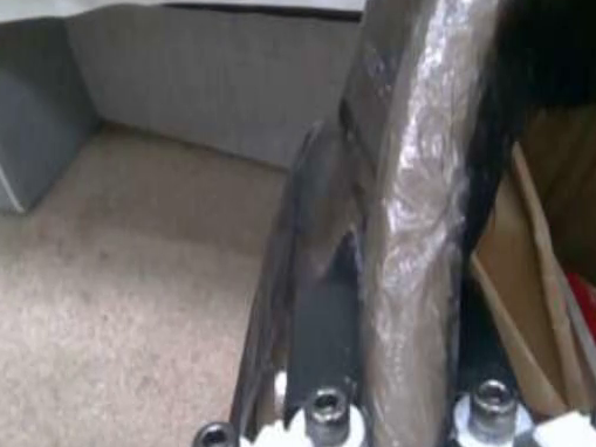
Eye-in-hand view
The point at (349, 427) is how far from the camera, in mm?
99 millimetres.
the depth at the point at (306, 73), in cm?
56.3 centimetres.
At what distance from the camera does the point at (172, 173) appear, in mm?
683 millimetres.
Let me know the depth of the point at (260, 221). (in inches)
24.1 inches.
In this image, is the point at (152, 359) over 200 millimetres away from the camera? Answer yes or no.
Yes.
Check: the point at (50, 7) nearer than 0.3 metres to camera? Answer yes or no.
No.
